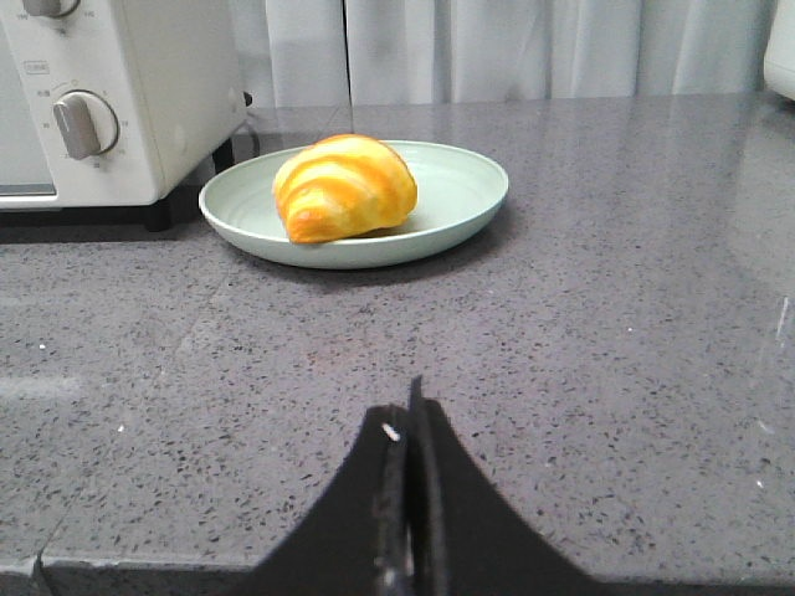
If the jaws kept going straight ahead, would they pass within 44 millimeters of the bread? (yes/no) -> Yes.
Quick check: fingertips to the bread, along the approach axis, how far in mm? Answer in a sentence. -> The approach-axis offset between the TCP and the bread is 216 millimeters.
